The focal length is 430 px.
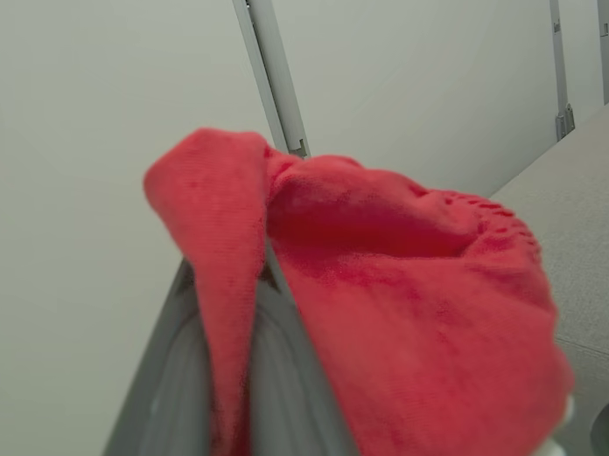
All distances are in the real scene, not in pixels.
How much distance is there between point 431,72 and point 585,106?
0.806 meters

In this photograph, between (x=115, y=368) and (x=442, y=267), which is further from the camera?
(x=115, y=368)

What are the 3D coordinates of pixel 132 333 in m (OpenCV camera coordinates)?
(-0.267, 0.166, 0.646)

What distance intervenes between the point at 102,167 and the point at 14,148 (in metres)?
0.116

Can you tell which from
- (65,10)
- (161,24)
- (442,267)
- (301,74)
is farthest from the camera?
(301,74)

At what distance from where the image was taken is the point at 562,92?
4.971ft

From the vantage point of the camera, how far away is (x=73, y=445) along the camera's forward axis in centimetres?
61.3

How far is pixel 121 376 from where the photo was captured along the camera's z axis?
645 mm

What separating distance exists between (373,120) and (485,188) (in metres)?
0.498

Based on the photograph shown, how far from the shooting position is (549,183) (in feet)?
2.358

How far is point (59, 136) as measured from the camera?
0.524m

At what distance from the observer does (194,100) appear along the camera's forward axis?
646 mm

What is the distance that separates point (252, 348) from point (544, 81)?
162.7 cm

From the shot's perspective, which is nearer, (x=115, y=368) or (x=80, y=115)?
(x=80, y=115)

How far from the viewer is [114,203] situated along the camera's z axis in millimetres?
591

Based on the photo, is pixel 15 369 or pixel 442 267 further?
pixel 15 369

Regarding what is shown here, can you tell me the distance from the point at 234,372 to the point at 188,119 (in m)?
0.632

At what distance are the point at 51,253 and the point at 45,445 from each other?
11.32 inches

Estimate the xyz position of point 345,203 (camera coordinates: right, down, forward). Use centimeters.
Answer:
(0.9, -0.6, 10.0)

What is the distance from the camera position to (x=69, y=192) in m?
0.546

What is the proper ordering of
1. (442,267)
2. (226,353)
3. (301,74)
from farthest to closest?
1. (301,74)
2. (442,267)
3. (226,353)

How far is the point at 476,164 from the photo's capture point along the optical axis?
4.035 ft

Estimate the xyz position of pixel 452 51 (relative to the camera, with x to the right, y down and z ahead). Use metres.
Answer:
(0.363, -0.438, 1.077)
